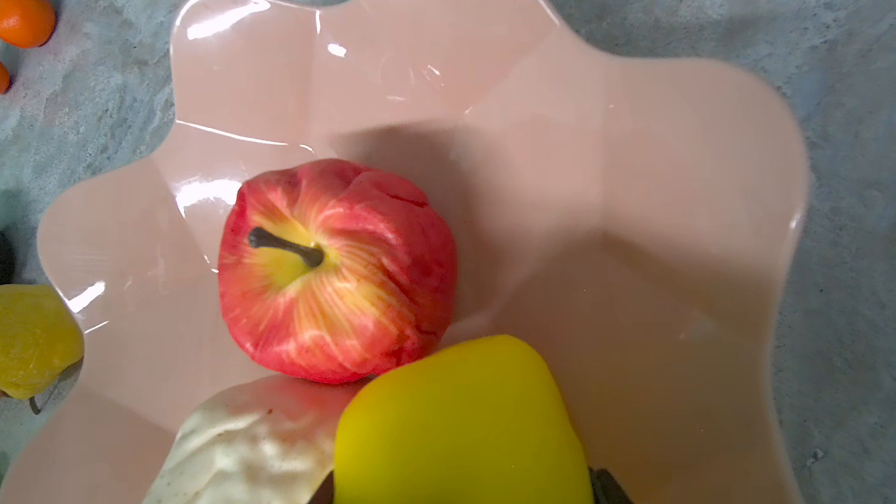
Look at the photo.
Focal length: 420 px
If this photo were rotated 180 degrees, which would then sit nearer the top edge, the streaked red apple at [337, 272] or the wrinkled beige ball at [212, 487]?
The wrinkled beige ball.
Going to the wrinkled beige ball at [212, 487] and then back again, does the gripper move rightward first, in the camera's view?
No.
